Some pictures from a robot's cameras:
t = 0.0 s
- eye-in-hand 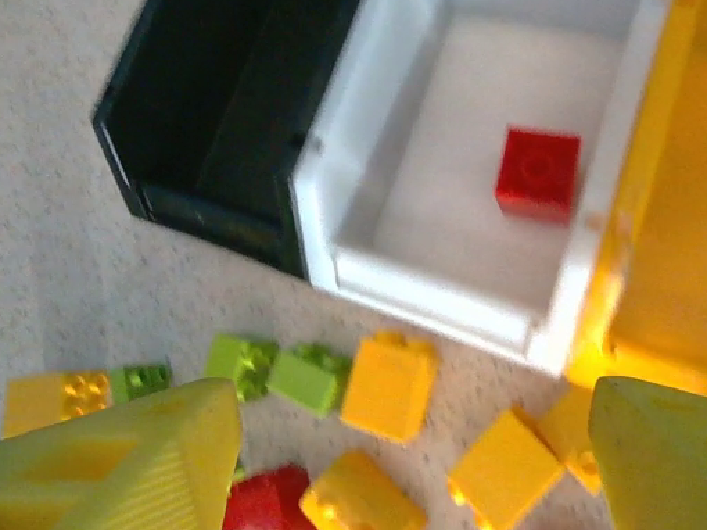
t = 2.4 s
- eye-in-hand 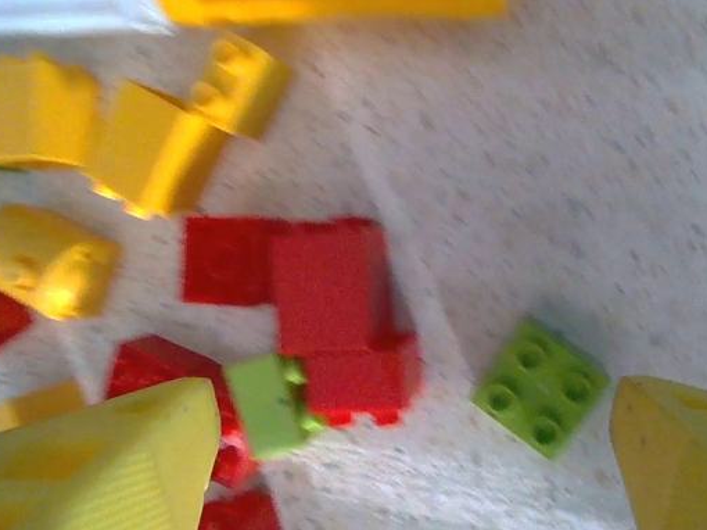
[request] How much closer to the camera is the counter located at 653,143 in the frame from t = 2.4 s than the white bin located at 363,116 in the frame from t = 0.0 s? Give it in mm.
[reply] 64
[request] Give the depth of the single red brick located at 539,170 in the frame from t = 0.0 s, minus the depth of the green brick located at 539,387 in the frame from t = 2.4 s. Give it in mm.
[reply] 64
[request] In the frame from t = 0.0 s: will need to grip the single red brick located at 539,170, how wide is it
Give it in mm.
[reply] 32
